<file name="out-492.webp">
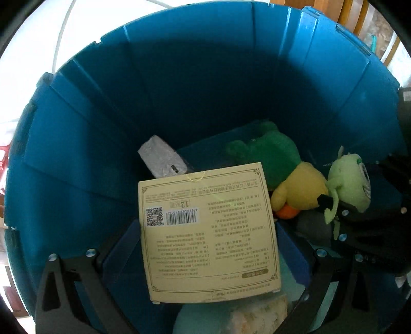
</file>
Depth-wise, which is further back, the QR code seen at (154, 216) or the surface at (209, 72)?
The surface at (209, 72)
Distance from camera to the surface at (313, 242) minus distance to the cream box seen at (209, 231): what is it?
Around 122 millimeters
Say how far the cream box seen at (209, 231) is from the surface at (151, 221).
Around 43 millimeters
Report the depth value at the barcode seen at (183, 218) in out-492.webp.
Around 105 millimeters
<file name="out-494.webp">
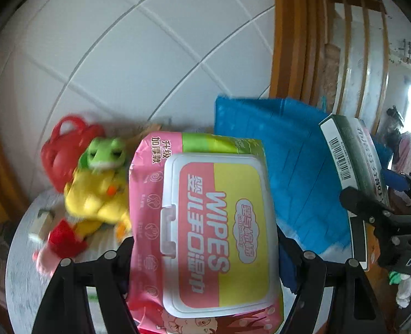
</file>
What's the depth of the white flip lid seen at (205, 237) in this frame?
Around 78 millimeters
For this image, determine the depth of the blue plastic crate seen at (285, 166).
Around 356 millimeters
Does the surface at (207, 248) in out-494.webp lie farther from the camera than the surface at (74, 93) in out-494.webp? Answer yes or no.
No
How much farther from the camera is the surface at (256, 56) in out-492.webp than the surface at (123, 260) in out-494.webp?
134 millimeters
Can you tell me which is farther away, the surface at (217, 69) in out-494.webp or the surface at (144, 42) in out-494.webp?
The surface at (217, 69) in out-494.webp
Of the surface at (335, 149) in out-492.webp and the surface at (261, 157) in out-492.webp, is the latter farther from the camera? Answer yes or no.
Yes
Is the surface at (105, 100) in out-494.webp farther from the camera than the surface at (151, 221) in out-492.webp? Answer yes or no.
Yes
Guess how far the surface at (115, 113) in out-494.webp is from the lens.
Around 630 millimeters
